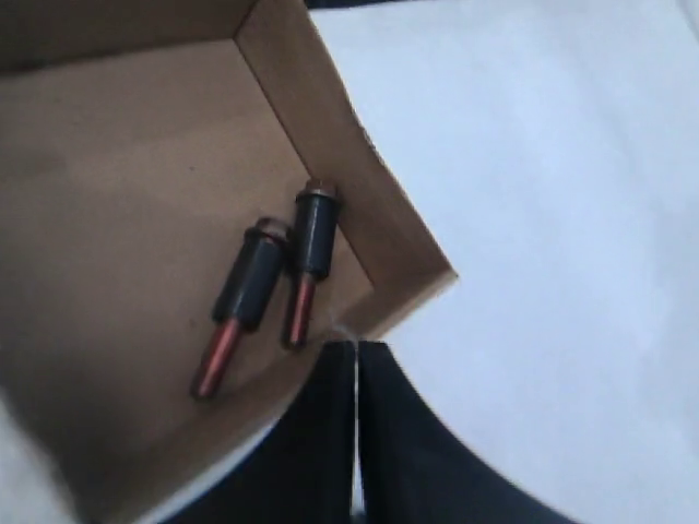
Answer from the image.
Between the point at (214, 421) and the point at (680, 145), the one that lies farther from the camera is the point at (680, 145).
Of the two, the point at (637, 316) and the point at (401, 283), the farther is the point at (637, 316).
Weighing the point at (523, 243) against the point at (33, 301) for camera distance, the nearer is the point at (33, 301).
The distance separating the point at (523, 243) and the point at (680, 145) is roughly 264 mm.
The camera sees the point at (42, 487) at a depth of 151 mm.
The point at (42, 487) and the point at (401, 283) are 134 mm apart.
